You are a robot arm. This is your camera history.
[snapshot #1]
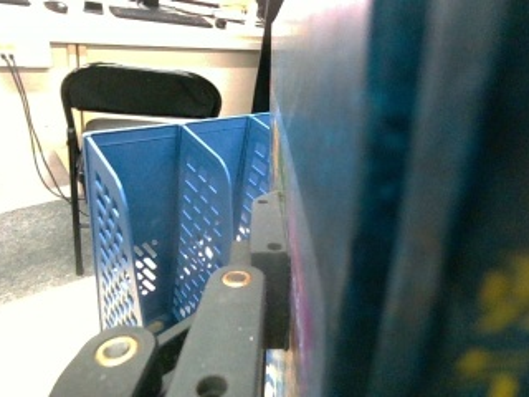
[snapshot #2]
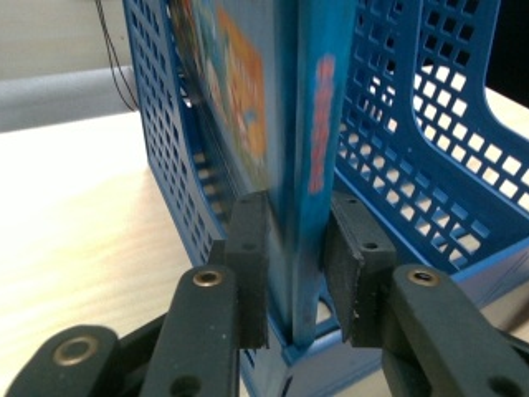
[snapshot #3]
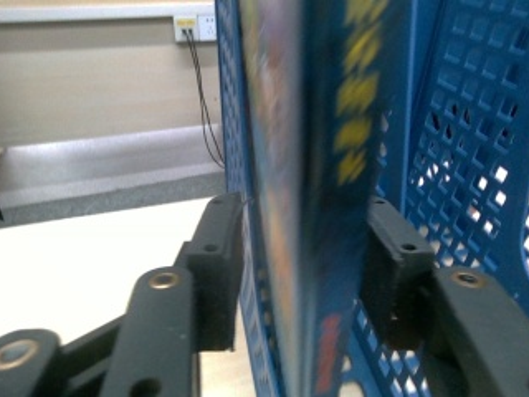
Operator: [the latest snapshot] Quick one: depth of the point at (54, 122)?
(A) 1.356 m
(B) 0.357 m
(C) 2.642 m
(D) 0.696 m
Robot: A
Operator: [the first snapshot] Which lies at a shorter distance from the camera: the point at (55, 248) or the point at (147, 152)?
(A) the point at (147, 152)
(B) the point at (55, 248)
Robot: A
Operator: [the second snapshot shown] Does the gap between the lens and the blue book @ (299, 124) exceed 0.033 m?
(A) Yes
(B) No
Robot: A
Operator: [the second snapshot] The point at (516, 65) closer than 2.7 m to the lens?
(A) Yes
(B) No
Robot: A
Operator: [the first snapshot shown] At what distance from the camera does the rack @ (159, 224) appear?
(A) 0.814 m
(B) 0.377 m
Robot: B
